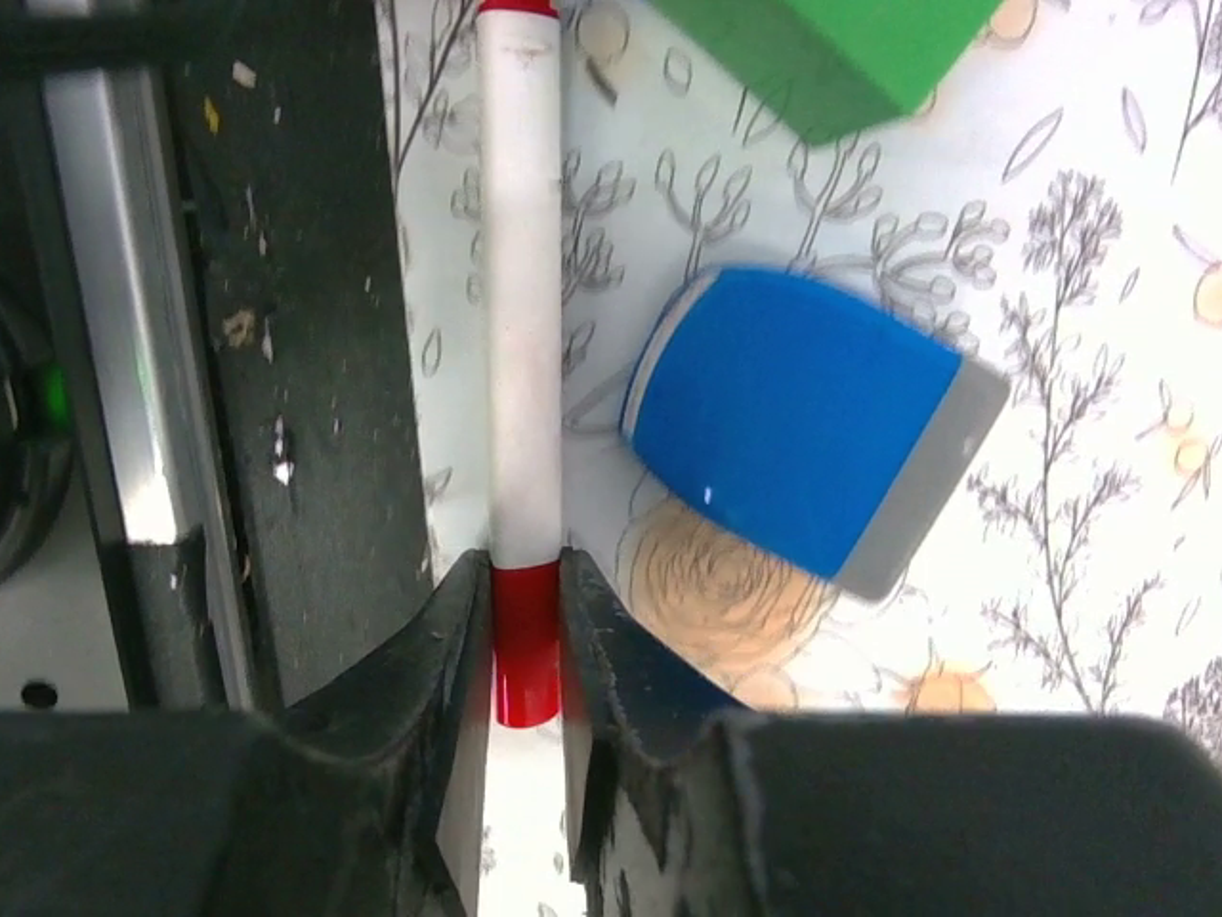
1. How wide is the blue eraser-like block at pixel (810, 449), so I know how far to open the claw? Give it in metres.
0.054 metres
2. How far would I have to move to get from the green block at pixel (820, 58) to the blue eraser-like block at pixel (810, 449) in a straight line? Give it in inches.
2.2 inches
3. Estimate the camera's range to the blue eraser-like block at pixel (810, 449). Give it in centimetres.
12.8 centimetres
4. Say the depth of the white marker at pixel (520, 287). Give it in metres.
0.124 metres
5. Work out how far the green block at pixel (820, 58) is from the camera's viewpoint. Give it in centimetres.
11.0 centimetres
